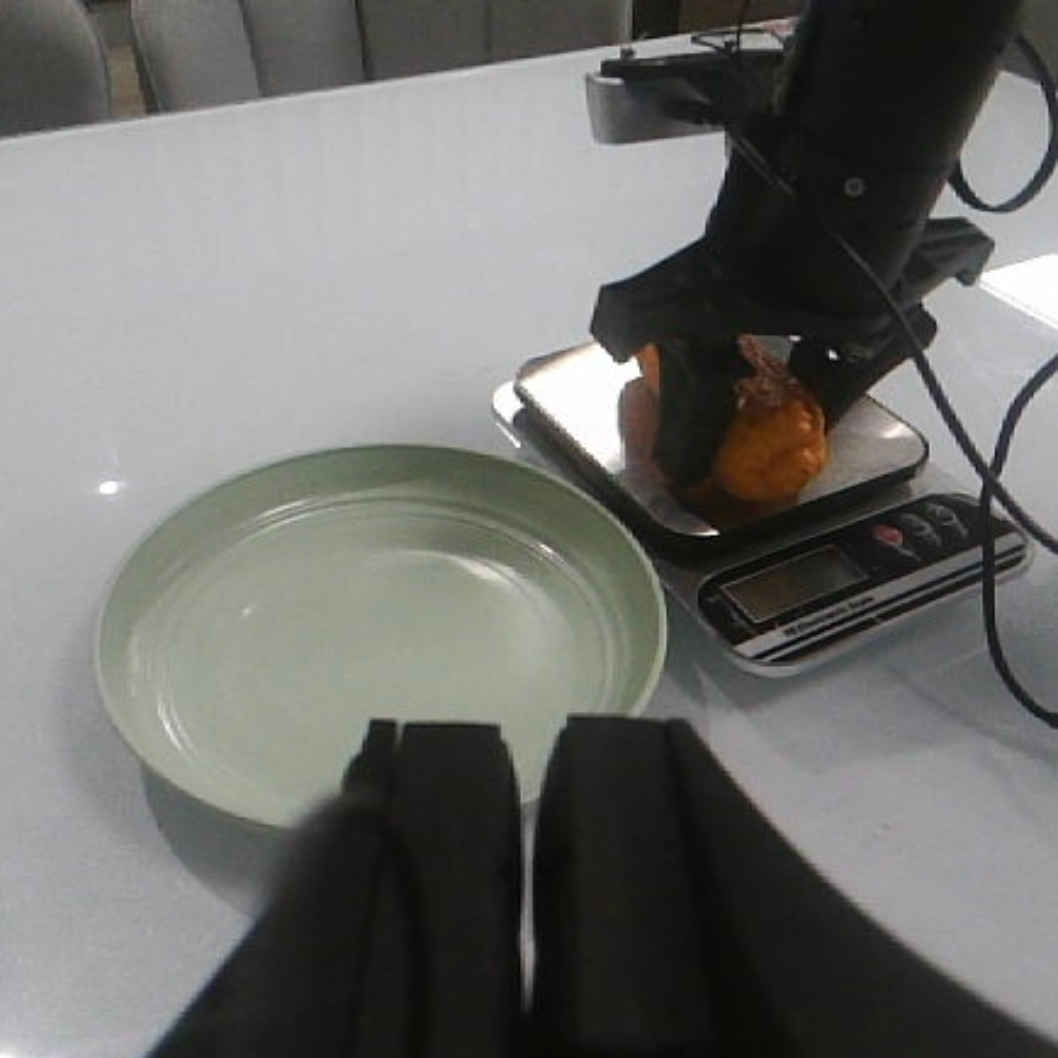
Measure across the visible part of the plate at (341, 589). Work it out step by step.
Real size ≈ 19.3 cm
Opposite edges: (98, 659), (659, 598)
Size in pixels = sqrt((659 - 98)^2 + (659 - 598)^2) = 564 px
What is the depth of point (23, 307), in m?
0.633
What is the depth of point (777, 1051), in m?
0.069
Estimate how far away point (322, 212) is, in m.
0.739
